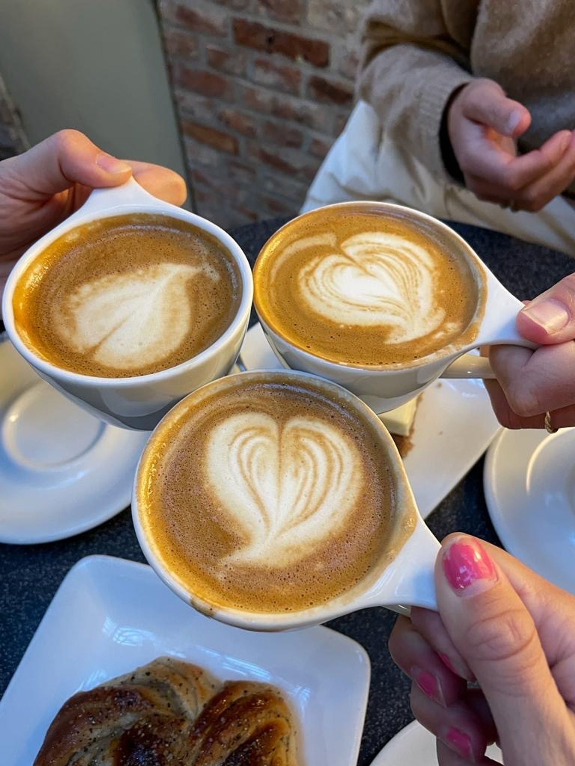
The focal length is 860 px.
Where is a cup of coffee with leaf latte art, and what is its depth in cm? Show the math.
Pixel: (279, 504)
Endpoints: (143, 453), (433, 561)
Apparent size = √((433 − 143)² + (561 − 453)²) = 309 px
Physical size ≈ 11.4 cm
Depth = focal length × physical size / apparent size = 860 × 11.4 / 309 = 31.7 cm
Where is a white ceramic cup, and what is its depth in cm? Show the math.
Pixel: (366, 593)
Endpoints: (136, 473), (433, 574)
Apparent size = √((433 − 136)² + (574 − 473)²) = 314 px
Physical size ≈ 10.9 cm
Depth = focal length × physical size / apparent size = 860 × 10.9 / 314 = 29.9 cm
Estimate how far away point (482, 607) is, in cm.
28.9
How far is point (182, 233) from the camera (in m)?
0.38
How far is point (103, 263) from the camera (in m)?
0.37
